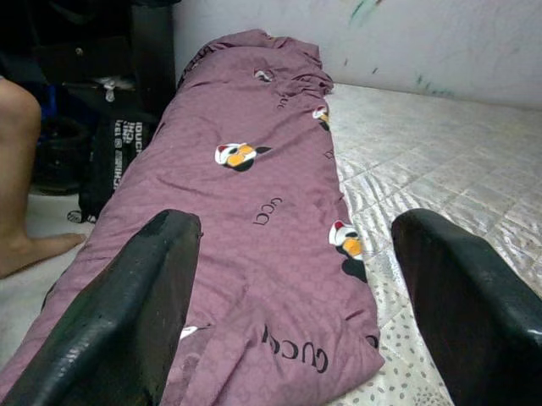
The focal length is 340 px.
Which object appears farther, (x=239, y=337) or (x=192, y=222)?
(x=239, y=337)

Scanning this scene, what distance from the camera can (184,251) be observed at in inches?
3.37

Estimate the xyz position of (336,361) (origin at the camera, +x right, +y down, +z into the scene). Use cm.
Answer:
(7.3, 18.4, 38.9)

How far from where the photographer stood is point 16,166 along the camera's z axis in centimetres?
81.0

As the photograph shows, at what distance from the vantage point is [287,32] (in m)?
1.272

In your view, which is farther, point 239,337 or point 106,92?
point 106,92

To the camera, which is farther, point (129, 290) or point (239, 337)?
point (239, 337)

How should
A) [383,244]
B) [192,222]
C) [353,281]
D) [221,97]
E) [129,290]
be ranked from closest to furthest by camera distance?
[129,290], [192,222], [353,281], [383,244], [221,97]

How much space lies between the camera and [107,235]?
55.1 cm

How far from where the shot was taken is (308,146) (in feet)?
2.744

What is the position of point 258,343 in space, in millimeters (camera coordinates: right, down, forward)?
(-14, 152, 361)

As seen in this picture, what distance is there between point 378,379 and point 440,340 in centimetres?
40.4

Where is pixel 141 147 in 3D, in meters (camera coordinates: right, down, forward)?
(-0.415, -0.165, 1.099)

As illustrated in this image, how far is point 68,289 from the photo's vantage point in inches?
18.47

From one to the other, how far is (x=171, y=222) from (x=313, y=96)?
108.0 cm

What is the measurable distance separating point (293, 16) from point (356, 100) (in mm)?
383

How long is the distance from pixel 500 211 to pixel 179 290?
0.849 meters

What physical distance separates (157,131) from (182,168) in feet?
0.718

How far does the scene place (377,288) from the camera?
539mm

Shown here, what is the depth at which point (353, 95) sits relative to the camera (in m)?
1.267

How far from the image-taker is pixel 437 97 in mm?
1364

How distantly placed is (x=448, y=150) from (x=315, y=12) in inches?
26.95

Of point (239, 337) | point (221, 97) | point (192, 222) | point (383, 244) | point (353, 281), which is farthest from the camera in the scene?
point (221, 97)
